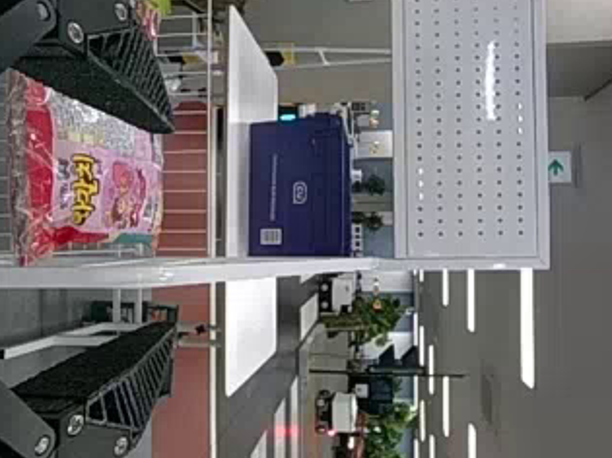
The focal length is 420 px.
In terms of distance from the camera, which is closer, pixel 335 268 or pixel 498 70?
pixel 335 268

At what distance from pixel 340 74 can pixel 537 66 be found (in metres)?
2.117

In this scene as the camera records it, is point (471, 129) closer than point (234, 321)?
Yes

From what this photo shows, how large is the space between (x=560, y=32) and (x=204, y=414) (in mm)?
2986

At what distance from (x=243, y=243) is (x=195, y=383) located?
5.481 ft

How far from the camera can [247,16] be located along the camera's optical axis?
92.89 inches

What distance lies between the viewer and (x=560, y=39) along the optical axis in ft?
6.670

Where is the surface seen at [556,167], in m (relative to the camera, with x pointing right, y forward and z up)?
(1.819, 2.914, 0.443)

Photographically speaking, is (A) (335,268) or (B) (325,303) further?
(B) (325,303)

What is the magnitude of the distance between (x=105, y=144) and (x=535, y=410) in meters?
4.387

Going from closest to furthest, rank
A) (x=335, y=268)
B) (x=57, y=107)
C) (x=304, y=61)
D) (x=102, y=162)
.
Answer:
1. (x=57, y=107)
2. (x=102, y=162)
3. (x=335, y=268)
4. (x=304, y=61)

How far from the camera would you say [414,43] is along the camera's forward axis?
0.531 metres

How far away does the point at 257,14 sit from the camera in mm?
2348

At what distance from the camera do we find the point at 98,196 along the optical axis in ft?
1.328

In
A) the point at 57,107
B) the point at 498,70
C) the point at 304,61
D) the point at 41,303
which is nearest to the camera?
the point at 57,107

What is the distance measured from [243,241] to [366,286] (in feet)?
29.096

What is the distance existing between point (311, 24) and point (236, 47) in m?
1.085

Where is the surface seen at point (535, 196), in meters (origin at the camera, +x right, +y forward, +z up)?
(0.287, 0.506, 0.040)

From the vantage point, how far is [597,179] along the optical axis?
2.620 metres

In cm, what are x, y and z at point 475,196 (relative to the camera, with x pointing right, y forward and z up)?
(21.3, 51.6, 4.0)

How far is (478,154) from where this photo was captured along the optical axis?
1.695 feet

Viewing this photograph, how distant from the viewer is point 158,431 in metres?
2.747

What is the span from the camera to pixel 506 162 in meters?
0.512
